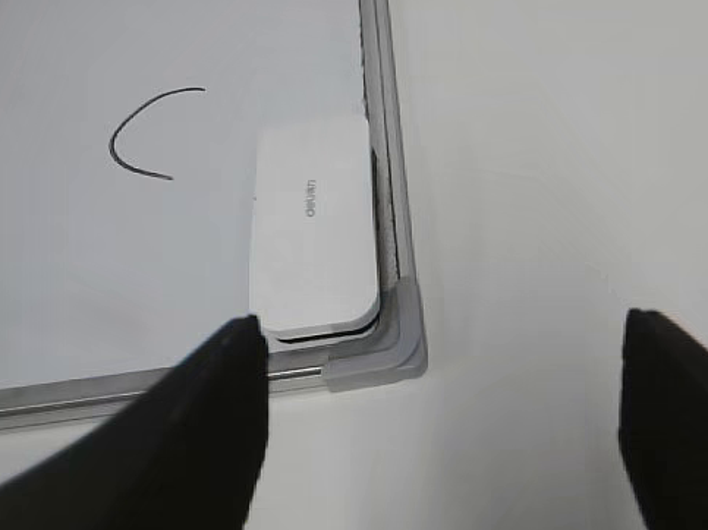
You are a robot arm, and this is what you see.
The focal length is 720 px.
### Sideways adjustment for the short black stroke?
For the short black stroke: 0.159m left.

### How far must the end effector move forward until its tips are level with the short black stroke?
Roughly 0.352m.

